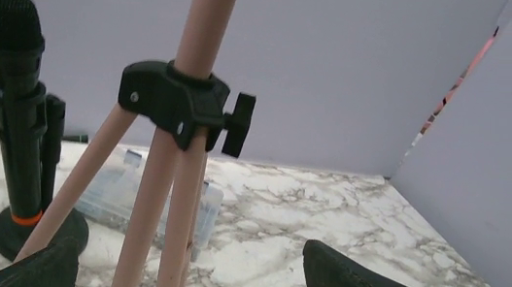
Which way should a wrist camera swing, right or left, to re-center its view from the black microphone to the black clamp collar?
right
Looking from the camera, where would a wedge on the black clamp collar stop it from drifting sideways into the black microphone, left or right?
left
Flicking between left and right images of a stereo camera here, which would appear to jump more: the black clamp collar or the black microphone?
the black clamp collar
